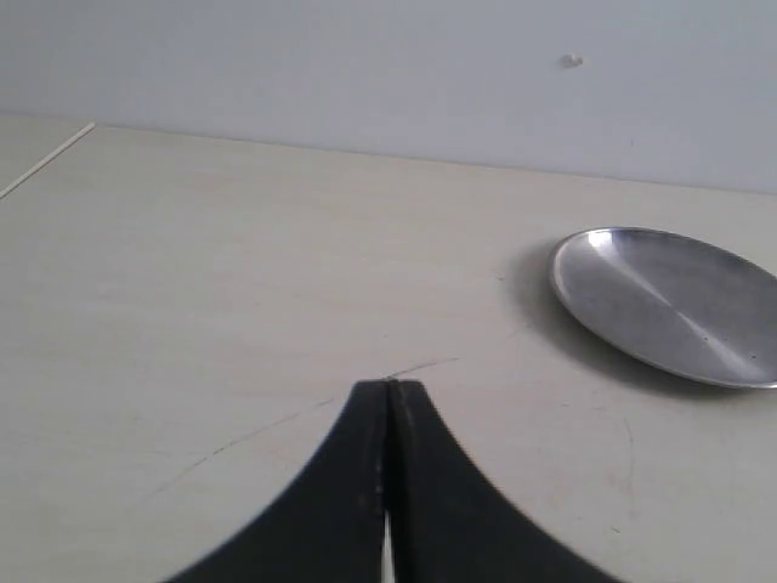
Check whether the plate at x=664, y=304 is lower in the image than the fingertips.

No.

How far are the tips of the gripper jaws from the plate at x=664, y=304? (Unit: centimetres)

The gap is 41.7 centimetres.

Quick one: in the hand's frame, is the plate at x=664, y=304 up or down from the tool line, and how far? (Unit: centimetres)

Move 12.4 centimetres down.

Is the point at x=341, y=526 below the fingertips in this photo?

Yes.

